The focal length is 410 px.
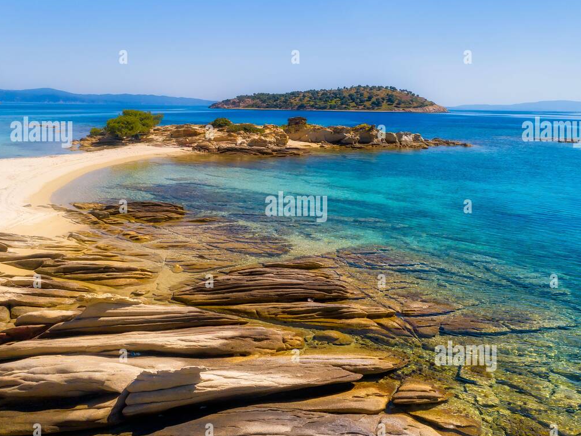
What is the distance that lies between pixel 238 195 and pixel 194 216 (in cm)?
797

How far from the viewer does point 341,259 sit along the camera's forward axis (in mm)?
20742

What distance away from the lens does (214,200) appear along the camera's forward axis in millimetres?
33610

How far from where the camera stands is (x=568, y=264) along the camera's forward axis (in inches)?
813

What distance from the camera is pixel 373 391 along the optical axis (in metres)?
10.2

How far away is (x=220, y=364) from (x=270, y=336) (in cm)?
219

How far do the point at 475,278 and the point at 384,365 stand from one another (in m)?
9.51

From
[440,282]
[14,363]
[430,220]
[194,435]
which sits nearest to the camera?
[194,435]

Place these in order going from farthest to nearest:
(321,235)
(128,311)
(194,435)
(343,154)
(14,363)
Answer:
1. (343,154)
2. (321,235)
3. (128,311)
4. (14,363)
5. (194,435)

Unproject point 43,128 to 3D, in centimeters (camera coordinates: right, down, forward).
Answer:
(-4788, -1719, 8062)

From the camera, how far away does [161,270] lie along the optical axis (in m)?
18.1

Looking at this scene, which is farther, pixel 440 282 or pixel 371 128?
pixel 371 128

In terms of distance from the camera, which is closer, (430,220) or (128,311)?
(128,311)

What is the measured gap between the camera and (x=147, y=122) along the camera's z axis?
236 feet

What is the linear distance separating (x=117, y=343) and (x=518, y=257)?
2012 centimetres

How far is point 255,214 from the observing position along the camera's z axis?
29.6 m

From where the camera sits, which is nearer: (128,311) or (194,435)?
(194,435)

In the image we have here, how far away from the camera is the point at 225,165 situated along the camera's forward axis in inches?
2095

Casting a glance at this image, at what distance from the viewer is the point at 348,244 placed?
913 inches

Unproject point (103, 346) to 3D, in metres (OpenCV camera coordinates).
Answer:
(-4.91, 3.37, 10.69)

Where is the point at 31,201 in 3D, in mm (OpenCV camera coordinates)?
(-17720, -1080, 28258)

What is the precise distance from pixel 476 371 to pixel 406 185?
109ft

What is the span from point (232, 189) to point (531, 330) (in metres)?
28.4
